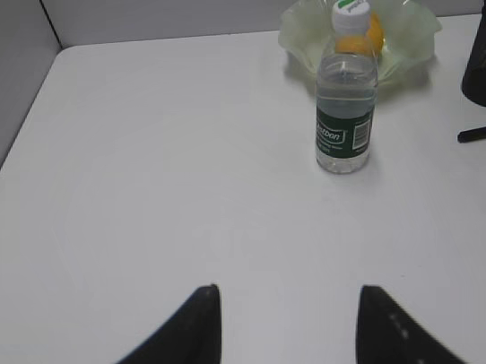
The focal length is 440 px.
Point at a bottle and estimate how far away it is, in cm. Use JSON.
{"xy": [346, 82], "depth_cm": 39.8}
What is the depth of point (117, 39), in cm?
66.9
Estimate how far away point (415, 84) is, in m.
0.575
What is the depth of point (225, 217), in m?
0.441
